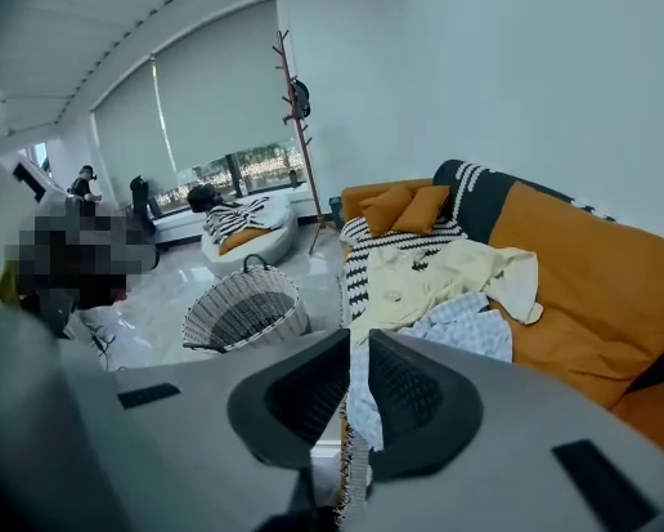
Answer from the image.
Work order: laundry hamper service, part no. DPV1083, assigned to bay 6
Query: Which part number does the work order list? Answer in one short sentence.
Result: The work order lists part number DPV1083.
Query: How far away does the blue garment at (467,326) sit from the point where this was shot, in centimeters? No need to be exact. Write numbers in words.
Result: thirty-three centimetres
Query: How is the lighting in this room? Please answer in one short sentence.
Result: The room is lit fairly evenly, with a cool, slightly bluish tint.
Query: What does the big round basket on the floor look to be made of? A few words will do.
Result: Woven wicker-like material
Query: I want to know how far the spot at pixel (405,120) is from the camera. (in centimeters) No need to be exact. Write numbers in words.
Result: one hundred twenty-nine centimetres
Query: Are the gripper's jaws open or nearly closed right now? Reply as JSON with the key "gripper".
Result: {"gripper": "nearly closed"}
